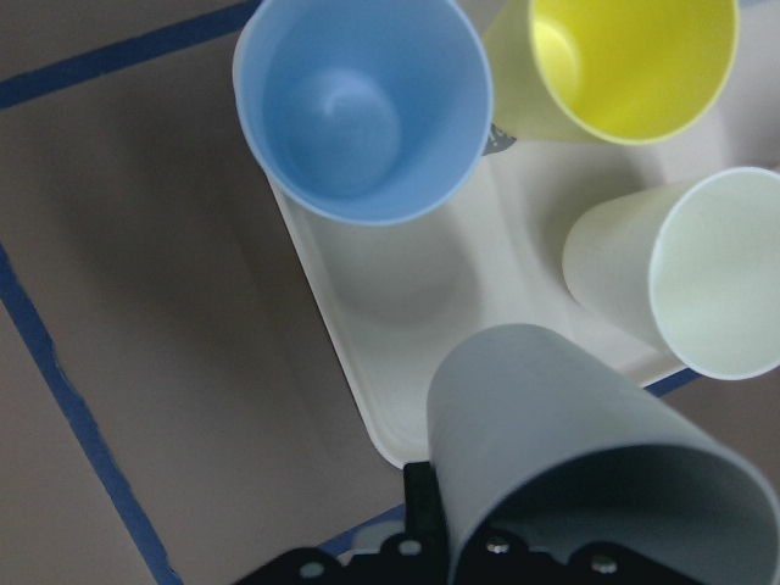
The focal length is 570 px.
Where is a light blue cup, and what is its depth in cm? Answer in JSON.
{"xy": [363, 96], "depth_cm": 23.9}
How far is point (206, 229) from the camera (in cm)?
23.9
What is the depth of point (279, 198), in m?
0.241
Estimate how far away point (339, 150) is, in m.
0.242
